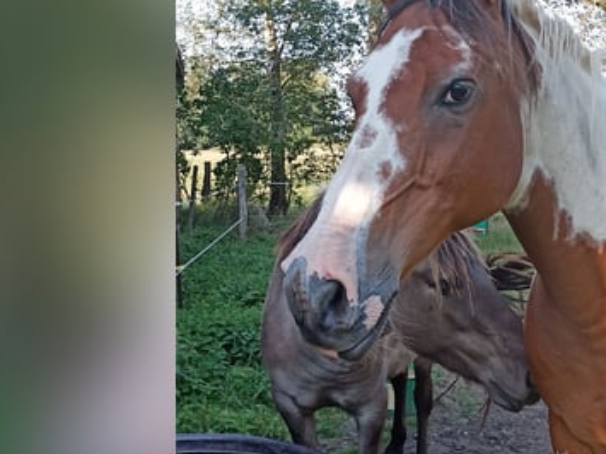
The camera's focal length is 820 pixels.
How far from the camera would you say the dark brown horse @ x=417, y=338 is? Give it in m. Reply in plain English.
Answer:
2.57 m.
